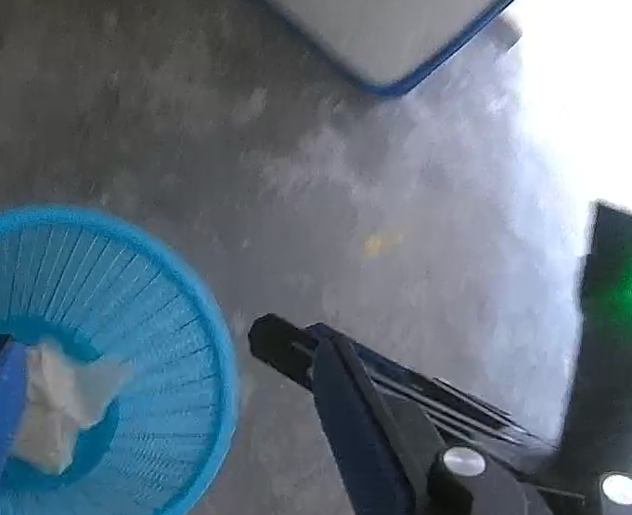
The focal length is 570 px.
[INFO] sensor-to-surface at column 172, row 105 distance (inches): 29
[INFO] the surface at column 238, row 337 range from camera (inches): 27
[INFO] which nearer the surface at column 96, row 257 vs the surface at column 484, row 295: surface at column 96, row 257
